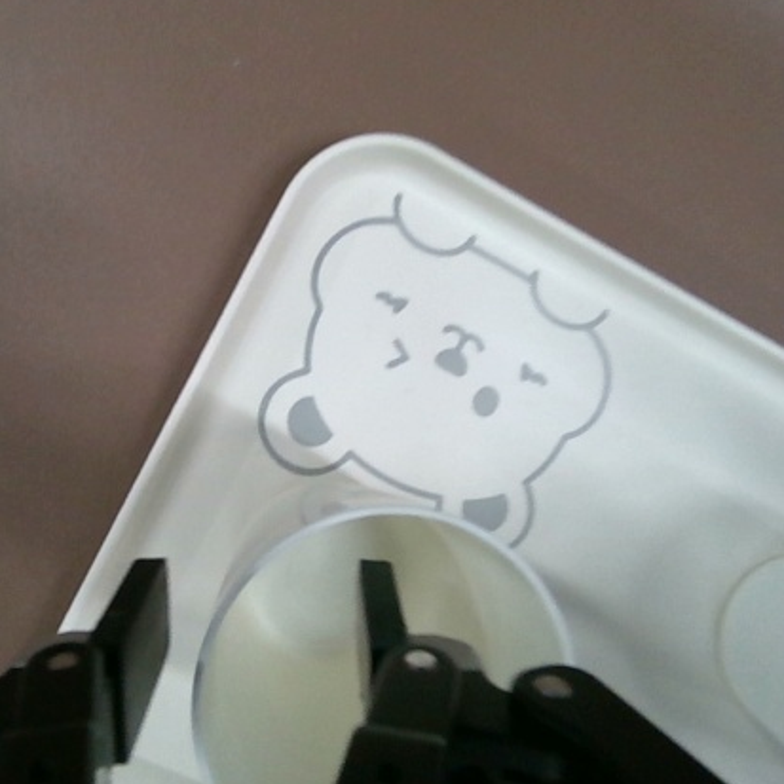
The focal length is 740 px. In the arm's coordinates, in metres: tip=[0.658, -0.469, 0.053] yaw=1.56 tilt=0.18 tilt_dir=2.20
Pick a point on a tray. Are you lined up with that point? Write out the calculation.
Tray: pixel (424, 340)
Spot straight below the gripper: (247, 569)
Error right in the image ≈ 0.056 m
Error up in the image ≈ 0.065 m
Image right, in the arm's axes = (cos(yaw), sin(yaw)) = (cos(1.56), sin(1.56)) = (0.011, 1.000)
Image up, in the arm's axes = (-sin(yaw), cos(yaw)) = (-1.000, 0.011)
Move = error right × image right + error up × image up = 0.056 × (0.011, 1.000) + 0.065 × (-1.000, 0.011) = (-0.064, 0.057) m
New position = tip + move = (0.658, -0.469) + (-0.064, 0.057) = (0.594, -0.412) m
Distance to move = √((-0.064)² + 0.057²) = 0.086 m
Lined up (within 0.02 m)? 0.086 ≥ 0.02, so no
